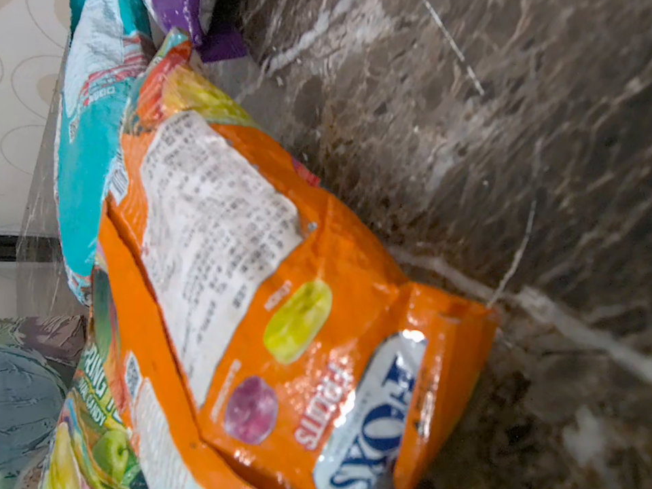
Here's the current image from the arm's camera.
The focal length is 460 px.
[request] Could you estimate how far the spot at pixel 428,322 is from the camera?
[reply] ~8.3 cm.
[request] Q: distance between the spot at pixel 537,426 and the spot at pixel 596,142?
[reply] ~5.0 cm.
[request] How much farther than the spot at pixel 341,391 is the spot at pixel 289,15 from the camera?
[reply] ~7.3 cm.
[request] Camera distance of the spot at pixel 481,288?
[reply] ~9.3 cm.
